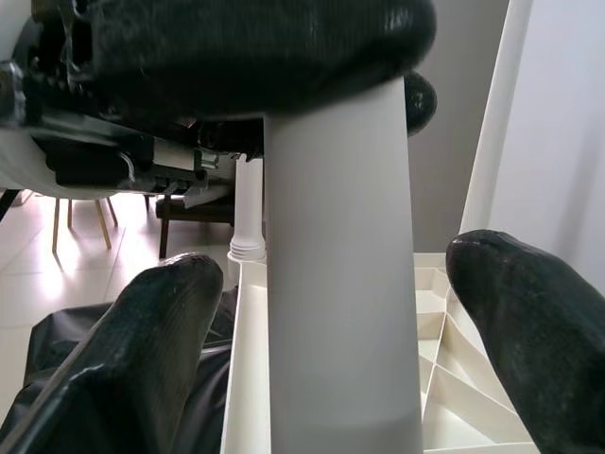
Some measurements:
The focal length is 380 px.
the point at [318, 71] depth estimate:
0.071 m.
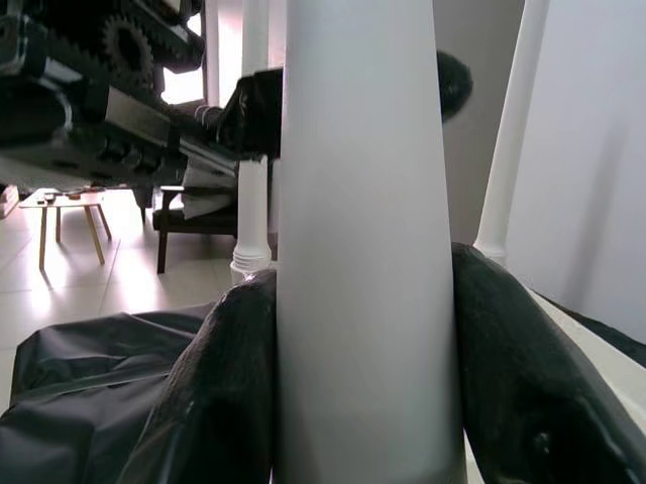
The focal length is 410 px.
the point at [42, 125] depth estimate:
0.088 m.
